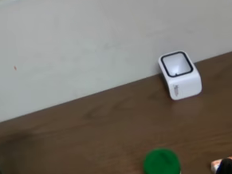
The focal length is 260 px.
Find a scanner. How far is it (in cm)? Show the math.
Position in the image: (180, 76)
Edges: (173, 52), (188, 97)
Size in pixels = √((188 - 173)² + (97 - 52)²) = 47 px
Physical size ≈ 13.4 cm
Depth = focal length × physical size / size in pixels = 260 × 13.4 / 47 = 74.1 cm
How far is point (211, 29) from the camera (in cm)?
77.8
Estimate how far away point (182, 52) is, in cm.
73.7
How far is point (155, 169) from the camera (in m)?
0.456
